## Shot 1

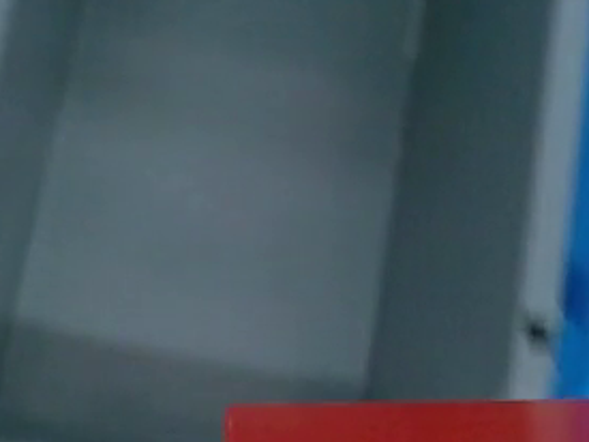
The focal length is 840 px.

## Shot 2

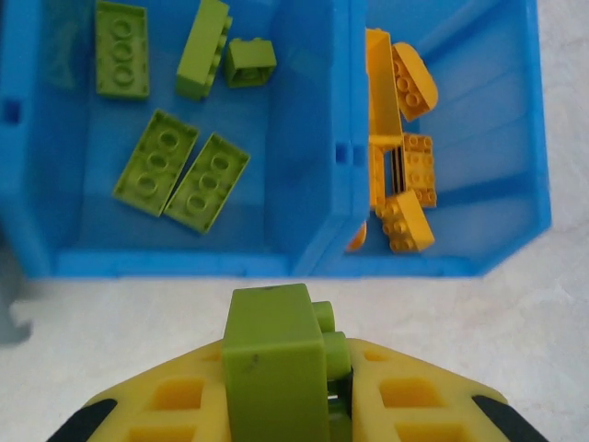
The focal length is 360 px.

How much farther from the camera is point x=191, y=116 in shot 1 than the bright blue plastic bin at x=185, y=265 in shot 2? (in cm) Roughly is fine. 11 centimetres
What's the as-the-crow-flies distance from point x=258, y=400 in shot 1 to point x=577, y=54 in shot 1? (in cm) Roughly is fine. 15 centimetres
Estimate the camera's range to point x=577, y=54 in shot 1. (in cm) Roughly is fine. 22 centimetres
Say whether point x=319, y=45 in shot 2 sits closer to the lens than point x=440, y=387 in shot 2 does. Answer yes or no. no
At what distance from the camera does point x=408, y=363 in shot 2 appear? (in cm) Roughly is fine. 7 centimetres
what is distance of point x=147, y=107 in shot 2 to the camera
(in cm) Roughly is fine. 26 centimetres
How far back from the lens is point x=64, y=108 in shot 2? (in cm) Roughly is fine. 19 centimetres
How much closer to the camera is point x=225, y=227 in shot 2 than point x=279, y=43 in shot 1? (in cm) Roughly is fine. 6 centimetres
